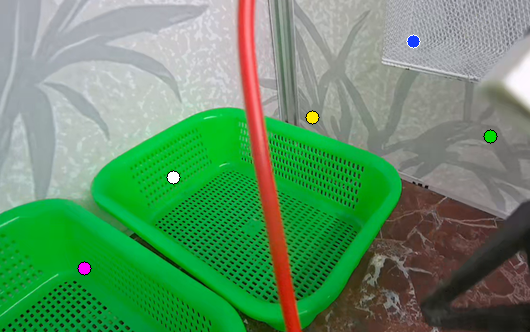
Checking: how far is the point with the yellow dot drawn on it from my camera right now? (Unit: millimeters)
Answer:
720
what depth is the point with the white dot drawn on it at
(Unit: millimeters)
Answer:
550
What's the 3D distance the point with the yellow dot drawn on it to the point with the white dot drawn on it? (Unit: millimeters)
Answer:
331
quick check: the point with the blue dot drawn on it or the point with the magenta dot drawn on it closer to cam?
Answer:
point with the blue dot drawn on it
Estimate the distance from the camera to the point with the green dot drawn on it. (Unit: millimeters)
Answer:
472
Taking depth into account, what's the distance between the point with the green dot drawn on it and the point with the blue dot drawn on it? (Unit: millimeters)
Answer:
220
